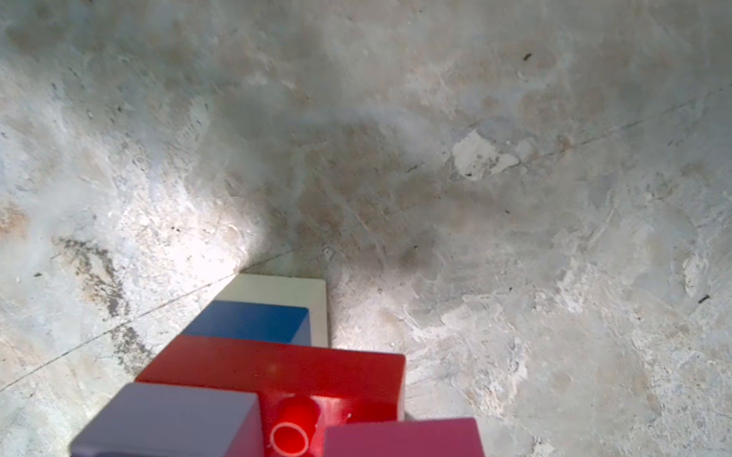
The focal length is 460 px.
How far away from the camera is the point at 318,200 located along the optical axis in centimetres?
15.2

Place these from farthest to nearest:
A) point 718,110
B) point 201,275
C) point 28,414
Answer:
point 28,414 > point 201,275 > point 718,110

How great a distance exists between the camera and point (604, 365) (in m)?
0.166

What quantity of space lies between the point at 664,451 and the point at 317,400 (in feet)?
0.528

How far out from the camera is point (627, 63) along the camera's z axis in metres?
0.130

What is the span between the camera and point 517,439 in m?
0.181

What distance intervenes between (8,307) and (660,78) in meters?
0.231

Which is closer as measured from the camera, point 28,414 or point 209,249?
point 209,249

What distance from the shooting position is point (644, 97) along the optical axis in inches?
5.23

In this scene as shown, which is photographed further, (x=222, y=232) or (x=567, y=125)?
(x=222, y=232)

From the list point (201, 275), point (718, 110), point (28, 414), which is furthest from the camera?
point (28, 414)

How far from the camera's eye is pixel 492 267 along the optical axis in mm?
156

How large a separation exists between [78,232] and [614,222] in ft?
0.589

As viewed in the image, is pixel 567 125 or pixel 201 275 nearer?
pixel 567 125

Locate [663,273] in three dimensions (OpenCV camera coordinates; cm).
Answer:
(10.3, 1.4, 15.2)

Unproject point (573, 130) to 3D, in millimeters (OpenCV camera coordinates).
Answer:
(64, -28, 138)

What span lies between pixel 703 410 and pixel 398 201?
145 millimetres

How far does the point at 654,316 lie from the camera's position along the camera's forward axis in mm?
157

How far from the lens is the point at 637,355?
16.4 cm

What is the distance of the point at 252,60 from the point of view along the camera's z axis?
0.139 metres

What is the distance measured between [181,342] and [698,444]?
19.8 centimetres

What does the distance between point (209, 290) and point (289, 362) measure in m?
0.066

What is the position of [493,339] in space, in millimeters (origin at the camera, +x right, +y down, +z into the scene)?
(48, 38, 166)
